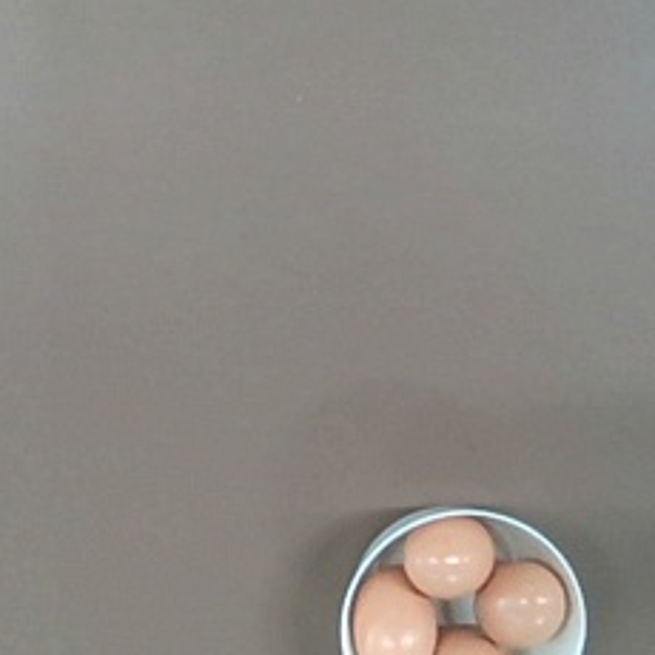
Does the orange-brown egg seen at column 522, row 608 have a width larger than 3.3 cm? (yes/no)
Yes
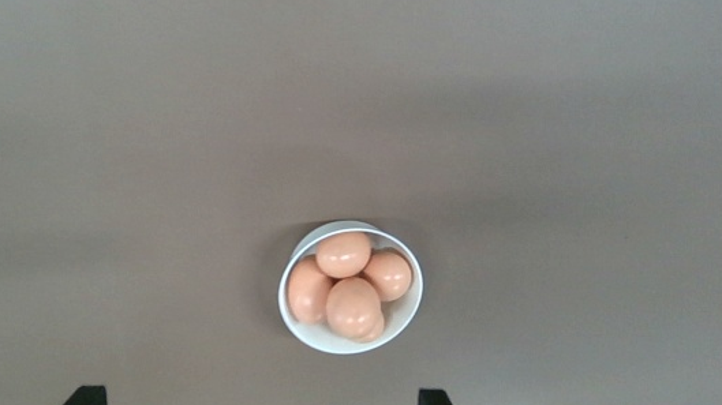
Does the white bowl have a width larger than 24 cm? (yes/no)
No
